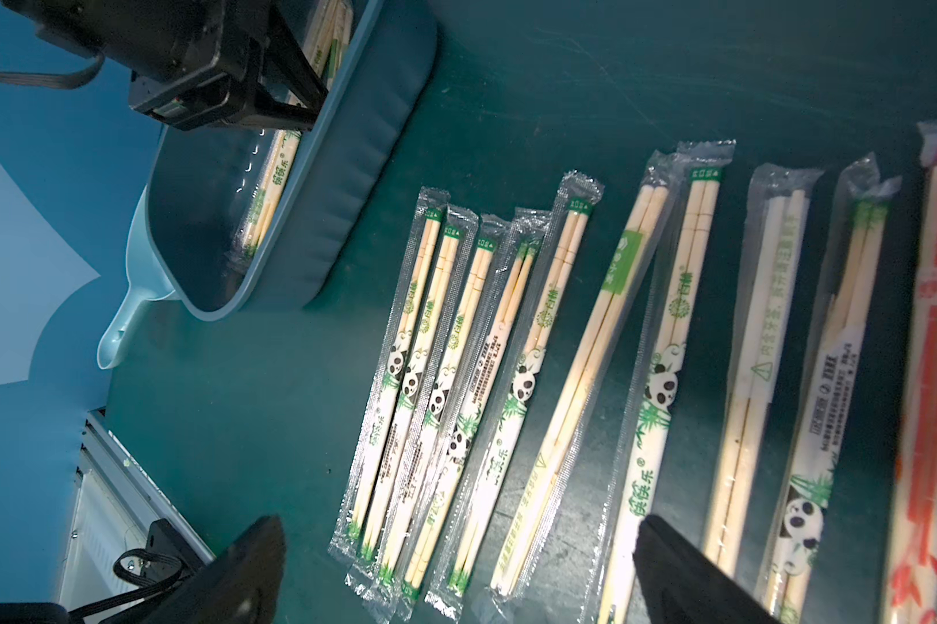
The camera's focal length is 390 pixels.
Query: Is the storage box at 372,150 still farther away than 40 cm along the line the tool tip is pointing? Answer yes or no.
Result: No
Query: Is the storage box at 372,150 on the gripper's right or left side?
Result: Left
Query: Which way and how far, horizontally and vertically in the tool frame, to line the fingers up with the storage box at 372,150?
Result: Left: 5.1 cm; up: 7.4 cm
